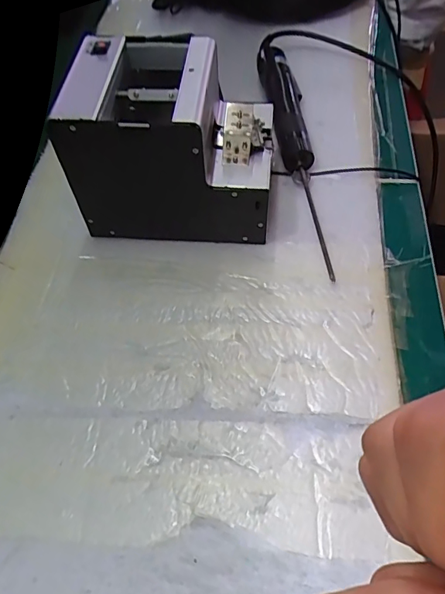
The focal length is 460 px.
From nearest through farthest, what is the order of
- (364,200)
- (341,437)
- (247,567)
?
1. (247,567)
2. (341,437)
3. (364,200)

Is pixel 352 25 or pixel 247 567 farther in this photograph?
pixel 352 25

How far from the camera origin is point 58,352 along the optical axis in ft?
1.316

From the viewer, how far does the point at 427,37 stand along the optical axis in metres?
1.137

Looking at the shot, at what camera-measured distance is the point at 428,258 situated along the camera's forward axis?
447 mm

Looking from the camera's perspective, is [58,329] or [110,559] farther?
[58,329]

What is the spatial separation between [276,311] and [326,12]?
513 mm

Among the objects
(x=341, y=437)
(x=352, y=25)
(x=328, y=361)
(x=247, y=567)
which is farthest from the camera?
(x=352, y=25)

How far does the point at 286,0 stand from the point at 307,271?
18.28 inches

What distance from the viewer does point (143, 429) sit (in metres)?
0.364

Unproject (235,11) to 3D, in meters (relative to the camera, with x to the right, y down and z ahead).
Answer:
(0.021, -0.470, 0.753)

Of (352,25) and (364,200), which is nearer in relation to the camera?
(364,200)

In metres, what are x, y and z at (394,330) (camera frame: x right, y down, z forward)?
(0.152, 0.030, 0.404)

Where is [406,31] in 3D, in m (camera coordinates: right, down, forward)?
(0.445, -0.642, 1.107)

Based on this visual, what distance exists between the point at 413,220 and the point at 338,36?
0.322 meters

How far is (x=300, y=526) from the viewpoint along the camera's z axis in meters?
0.319

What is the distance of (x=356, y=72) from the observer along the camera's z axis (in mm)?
600

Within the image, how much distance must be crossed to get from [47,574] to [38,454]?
0.084 metres

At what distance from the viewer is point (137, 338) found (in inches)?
16.10

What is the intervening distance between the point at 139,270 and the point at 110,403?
0.445ft

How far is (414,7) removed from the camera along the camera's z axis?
1096 millimetres

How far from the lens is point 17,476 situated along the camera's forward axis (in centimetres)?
34.8

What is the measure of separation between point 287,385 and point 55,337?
8.20 inches
